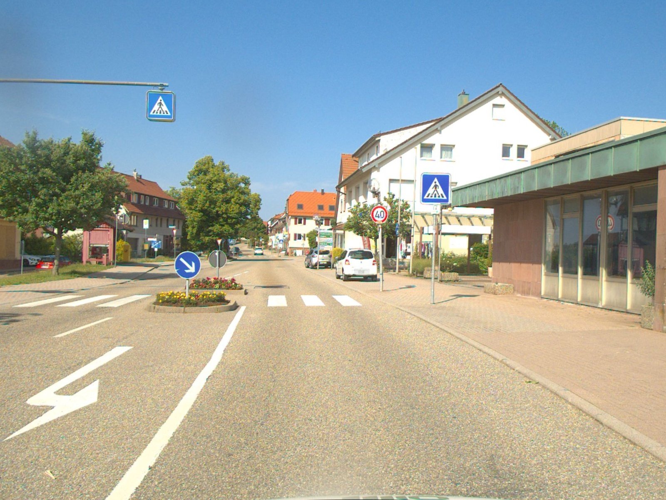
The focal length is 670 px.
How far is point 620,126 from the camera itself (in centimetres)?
3171

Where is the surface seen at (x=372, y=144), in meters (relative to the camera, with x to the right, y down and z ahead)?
(2.97, -7.56, 50.48)

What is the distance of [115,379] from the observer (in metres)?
7.87

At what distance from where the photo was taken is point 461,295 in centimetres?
2085

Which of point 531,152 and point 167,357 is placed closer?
point 167,357

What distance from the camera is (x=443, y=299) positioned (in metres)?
19.4

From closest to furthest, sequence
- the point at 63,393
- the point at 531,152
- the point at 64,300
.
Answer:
the point at 63,393
the point at 64,300
the point at 531,152

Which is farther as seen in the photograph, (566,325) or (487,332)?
(566,325)

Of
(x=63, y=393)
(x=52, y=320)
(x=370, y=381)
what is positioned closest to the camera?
(x=63, y=393)

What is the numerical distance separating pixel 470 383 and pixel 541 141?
43763 millimetres

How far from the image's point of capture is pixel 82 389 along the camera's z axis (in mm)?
7231

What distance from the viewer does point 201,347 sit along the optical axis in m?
10.3

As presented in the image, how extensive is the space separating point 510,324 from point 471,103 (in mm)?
36316

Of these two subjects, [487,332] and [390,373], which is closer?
[390,373]

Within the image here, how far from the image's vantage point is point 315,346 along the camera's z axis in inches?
411

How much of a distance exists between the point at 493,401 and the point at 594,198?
12.6 metres

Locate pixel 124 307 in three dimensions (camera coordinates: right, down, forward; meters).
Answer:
(-5.23, 1.38, 17.14)

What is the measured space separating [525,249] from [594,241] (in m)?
3.35

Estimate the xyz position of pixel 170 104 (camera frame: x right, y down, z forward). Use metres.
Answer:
(-4.90, -4.20, 20.54)

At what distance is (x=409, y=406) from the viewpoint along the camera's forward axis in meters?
6.52

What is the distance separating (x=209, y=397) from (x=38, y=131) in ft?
81.6

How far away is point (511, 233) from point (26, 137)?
19.8 metres

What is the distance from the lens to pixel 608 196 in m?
16.2
